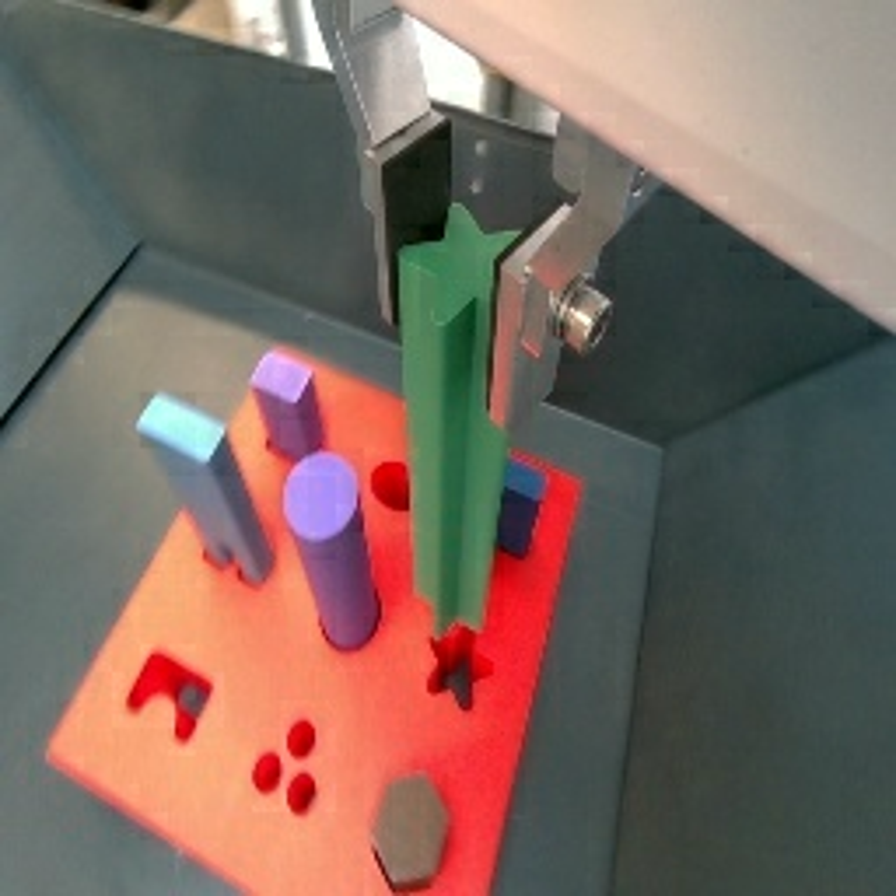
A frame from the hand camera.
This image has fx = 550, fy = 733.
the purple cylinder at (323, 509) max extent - 4 inches.
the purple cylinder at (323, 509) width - 1 inch.
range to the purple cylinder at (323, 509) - 9 inches.
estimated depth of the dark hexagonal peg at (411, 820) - 9 inches.
